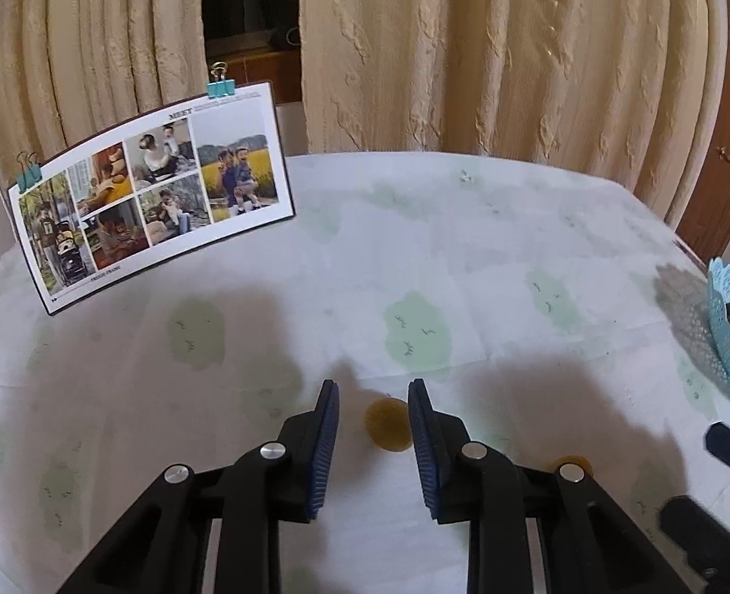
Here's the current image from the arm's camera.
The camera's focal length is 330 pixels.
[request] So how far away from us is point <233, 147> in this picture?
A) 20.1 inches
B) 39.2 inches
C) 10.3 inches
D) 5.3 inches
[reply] C)
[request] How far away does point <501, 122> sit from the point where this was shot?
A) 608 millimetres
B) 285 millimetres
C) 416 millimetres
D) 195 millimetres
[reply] A)
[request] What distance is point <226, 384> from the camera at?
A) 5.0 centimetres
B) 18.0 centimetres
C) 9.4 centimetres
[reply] B)
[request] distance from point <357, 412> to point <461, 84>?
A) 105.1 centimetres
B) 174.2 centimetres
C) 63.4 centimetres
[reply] C)
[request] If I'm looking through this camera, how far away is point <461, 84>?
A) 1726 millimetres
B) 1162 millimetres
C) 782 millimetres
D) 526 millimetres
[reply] D)
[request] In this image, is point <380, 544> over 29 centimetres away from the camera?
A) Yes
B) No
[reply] B)
